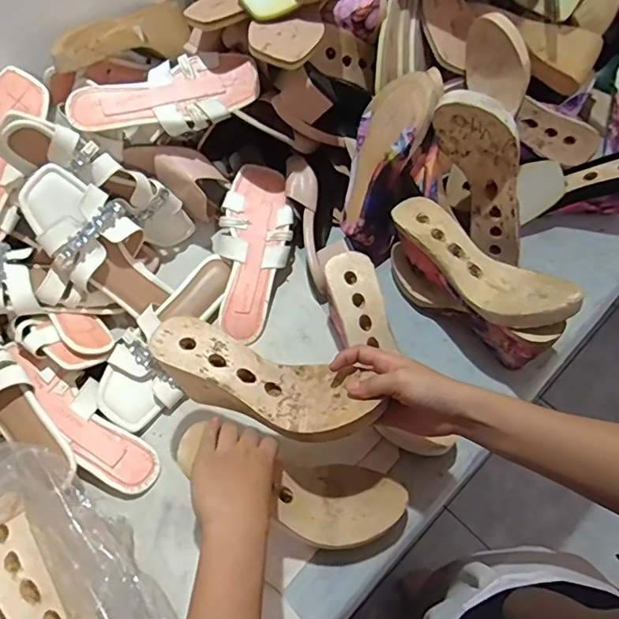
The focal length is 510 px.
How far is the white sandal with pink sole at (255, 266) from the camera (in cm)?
69.7
